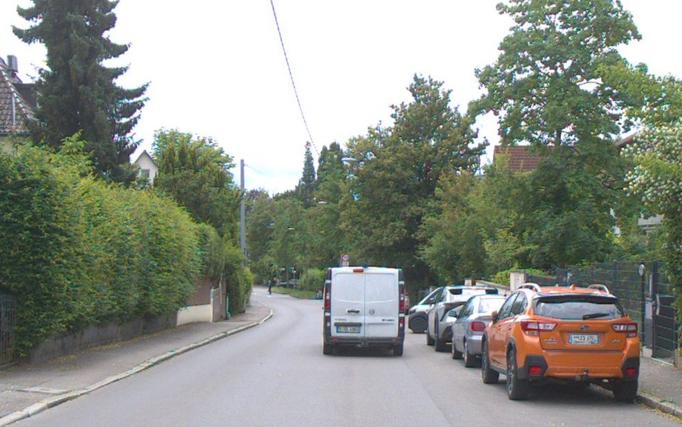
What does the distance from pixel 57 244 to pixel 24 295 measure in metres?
1.03

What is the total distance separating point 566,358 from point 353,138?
211ft

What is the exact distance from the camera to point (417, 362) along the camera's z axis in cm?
2291

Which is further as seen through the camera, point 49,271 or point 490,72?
point 490,72

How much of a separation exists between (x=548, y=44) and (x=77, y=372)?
2563cm

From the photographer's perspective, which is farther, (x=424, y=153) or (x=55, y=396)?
(x=424, y=153)

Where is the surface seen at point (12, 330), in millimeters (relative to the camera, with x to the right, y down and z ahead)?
(-5784, 1968, 19628)

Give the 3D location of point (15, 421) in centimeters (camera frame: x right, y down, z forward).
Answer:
(-383, 234, 1301)

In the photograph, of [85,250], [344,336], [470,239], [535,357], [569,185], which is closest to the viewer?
[535,357]

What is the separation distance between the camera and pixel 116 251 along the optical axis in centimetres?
2382

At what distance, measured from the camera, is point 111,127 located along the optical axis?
34655mm

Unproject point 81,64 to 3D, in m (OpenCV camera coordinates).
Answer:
(-7.81, -4.26, 33.94)

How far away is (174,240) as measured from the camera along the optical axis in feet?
102

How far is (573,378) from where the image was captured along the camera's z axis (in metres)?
15.6

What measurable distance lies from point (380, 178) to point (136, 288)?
4706cm

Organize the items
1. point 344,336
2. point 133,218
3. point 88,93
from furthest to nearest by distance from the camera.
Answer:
point 88,93 > point 133,218 > point 344,336

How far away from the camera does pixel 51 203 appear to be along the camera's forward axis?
19.9 metres

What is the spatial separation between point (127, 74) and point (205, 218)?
960 centimetres

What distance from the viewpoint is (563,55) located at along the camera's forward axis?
132ft

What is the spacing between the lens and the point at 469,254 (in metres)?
59.1

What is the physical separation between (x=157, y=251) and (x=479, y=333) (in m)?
11.1

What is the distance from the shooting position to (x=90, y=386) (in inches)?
695

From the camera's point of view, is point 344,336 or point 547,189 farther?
point 547,189
